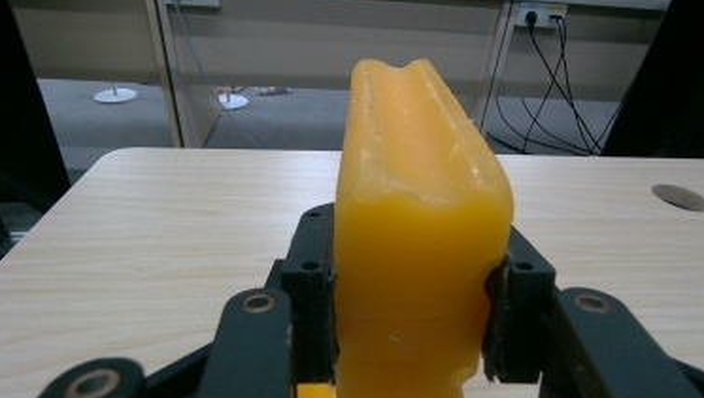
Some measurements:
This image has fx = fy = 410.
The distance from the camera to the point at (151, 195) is 0.3 meters.
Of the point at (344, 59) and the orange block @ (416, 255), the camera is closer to the orange block @ (416, 255).
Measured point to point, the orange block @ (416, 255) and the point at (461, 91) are 1.6 meters apart.
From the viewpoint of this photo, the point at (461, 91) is 1.6 meters away.
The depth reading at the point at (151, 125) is 1.8 meters.
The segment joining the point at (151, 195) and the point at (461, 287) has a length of 0.3 meters.
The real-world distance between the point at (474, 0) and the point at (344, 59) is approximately 0.5 meters.
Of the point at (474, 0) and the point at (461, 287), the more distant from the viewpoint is the point at (474, 0).
